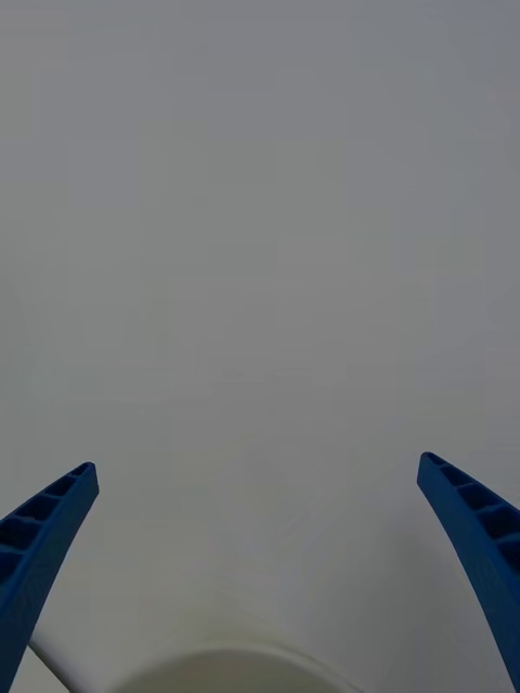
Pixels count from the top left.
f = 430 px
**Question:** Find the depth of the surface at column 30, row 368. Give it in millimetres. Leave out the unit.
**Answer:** 413

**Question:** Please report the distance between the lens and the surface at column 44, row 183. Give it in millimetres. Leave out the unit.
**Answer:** 418

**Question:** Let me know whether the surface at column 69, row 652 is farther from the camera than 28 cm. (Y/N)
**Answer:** Y

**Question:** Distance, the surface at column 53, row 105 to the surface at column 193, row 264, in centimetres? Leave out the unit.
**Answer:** 24.4

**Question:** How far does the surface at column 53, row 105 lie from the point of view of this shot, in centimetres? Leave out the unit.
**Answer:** 41.8

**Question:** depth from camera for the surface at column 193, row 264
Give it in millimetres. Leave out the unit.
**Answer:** 341

